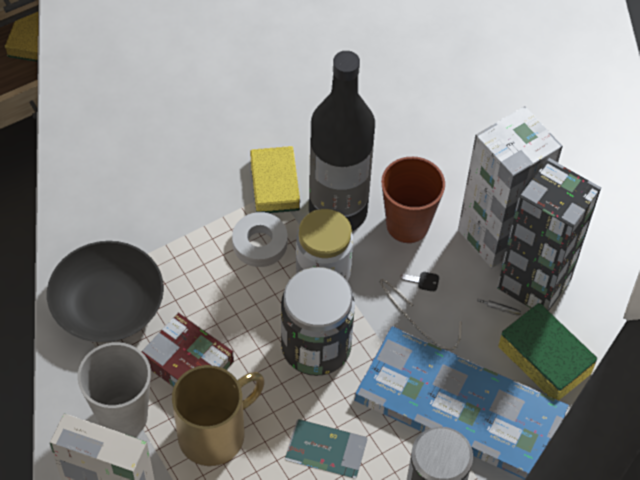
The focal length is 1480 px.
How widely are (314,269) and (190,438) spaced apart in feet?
0.78

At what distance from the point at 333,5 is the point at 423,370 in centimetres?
58.6

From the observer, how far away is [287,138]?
1.95 meters

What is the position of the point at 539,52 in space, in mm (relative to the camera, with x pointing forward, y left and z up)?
(2034, -301, 257)

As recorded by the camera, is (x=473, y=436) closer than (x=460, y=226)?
Yes

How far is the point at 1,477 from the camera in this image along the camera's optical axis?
2.33 m

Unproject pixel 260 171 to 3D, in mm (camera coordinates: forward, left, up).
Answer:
(1891, 76, 87)

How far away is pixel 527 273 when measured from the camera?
5.798 ft

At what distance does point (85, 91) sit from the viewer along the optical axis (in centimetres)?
198.4

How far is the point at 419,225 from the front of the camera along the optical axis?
1.82 metres

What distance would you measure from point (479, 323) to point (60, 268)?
0.52m

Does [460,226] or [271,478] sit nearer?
[271,478]

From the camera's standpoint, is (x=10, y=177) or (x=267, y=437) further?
(x=10, y=177)

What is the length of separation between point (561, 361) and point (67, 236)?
0.63m

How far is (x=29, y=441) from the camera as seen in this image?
2.37 m

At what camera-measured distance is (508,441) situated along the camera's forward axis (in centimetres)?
170.6

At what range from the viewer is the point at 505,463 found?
169.3cm
